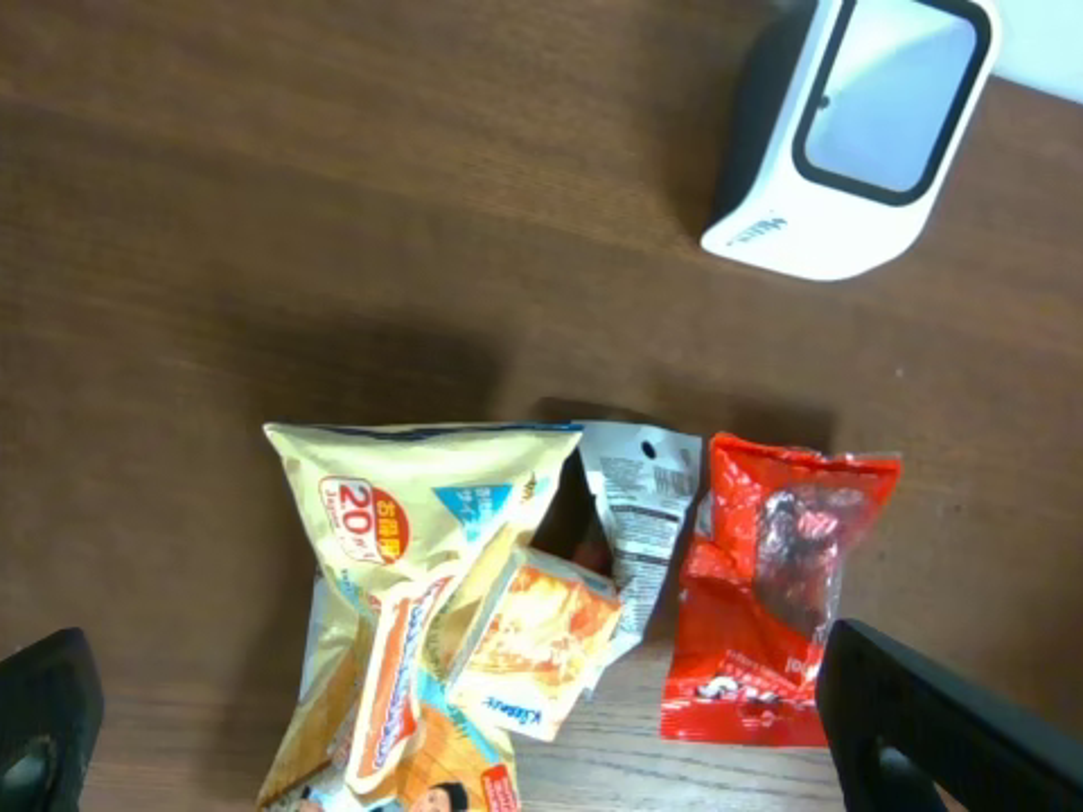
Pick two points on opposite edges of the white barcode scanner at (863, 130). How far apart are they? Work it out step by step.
Physical span ≈ 10.9 cm
Opposite edges: (737, 96), (952, 155)
Span in pixels = √((952 - 737)² + (155 - 96)²) = 223 px
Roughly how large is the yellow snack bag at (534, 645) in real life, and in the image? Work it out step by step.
Physical span ≈ 7.9 cm
Opposite edges: (498, 724), (573, 565)
Span in pixels = √((573 - 498)² + (724 - 565)²) = 176 px
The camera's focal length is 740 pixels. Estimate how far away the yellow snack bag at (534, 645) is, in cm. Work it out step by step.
Depth = focal length × physical span / span in pixels = 740 × 7.9 / 176 = 33.2 cm
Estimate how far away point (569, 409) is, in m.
0.37
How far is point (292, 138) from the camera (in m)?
0.34
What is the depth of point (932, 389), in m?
0.42
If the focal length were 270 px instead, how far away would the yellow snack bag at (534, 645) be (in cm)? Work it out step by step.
Depth = focal length × physical span / span in pixels = 270 × 7.9 / 176 = 12.1 cm
